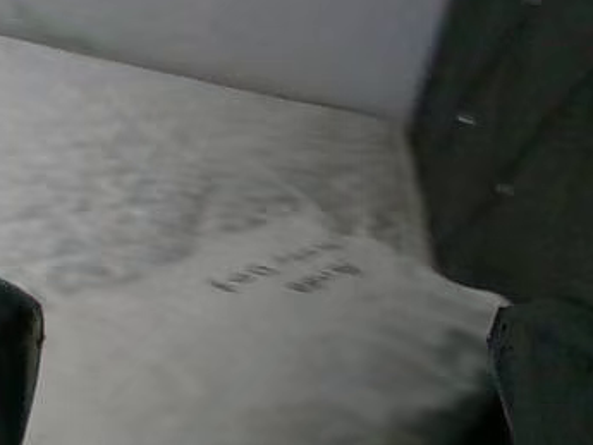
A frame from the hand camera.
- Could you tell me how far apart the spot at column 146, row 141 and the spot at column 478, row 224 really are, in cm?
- They're about 55.4 centimeters apart.
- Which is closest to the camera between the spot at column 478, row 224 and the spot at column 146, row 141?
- That's the spot at column 478, row 224.
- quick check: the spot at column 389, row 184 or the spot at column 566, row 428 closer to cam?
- The spot at column 566, row 428 is nearer the lens.
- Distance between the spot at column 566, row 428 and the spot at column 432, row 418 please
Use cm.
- About 43.9 centimeters apart.
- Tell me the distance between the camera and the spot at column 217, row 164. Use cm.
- The depth is 110.6 centimeters.
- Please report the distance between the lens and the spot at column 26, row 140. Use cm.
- Close to 103.3 centimeters.
